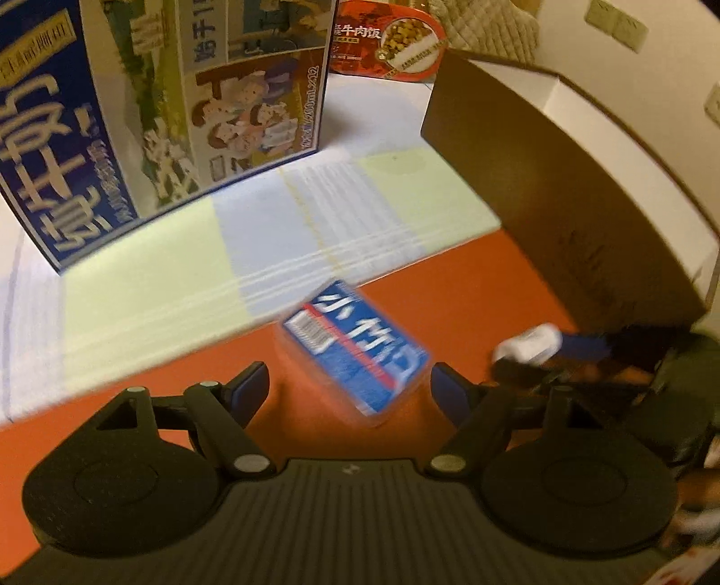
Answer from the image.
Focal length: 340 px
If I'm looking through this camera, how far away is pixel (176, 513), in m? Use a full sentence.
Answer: Looking through the camera, pixel (176, 513) is about 0.042 meters away.
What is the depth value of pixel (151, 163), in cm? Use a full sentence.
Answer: Looking through the camera, pixel (151, 163) is about 20.6 centimeters away.
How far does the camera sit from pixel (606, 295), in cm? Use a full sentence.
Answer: The range from the camera to pixel (606, 295) is 21.0 centimeters.
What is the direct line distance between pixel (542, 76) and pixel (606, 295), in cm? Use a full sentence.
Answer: Going straight from pixel (542, 76) to pixel (606, 295) covers 33.9 centimeters.
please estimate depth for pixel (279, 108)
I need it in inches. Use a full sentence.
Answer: Pixel (279, 108) sits 9.8 inches from the camera.
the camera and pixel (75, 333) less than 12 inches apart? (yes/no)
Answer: Yes.
